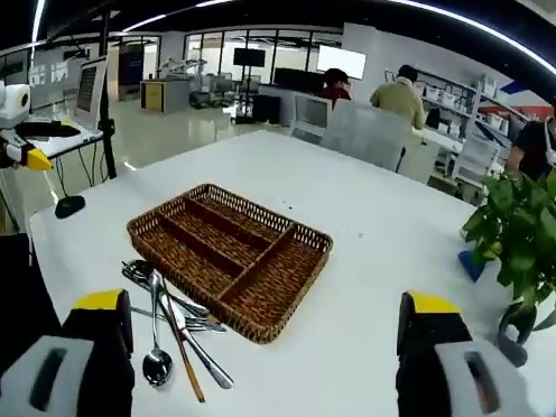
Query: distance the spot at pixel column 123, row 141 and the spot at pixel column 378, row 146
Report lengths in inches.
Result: 141.4in
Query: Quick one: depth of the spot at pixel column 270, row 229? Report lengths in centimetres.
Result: 54.6cm
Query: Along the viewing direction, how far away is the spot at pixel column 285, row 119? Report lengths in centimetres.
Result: 457.3cm
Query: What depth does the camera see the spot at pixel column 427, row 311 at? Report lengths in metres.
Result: 0.079m
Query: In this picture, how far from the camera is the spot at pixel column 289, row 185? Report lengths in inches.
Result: 29.8in
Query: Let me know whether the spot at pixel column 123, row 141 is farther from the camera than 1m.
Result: Yep
